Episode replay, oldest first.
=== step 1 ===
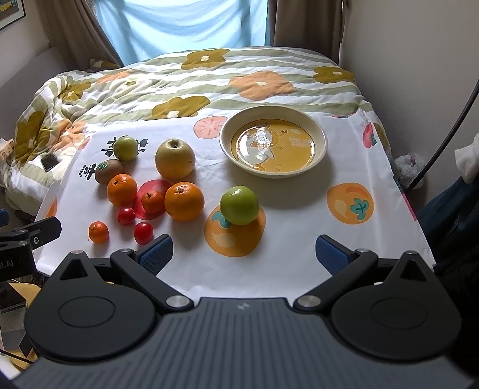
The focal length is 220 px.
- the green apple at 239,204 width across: 53 mm.
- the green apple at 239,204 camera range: 297 mm.
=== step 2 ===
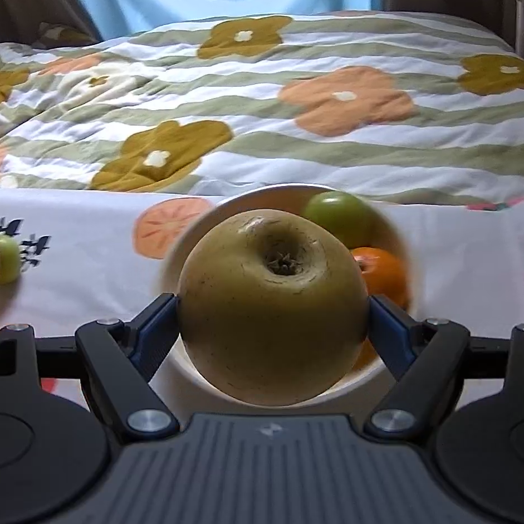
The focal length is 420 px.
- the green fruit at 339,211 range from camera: 308 mm.
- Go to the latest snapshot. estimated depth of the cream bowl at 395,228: 309 mm.
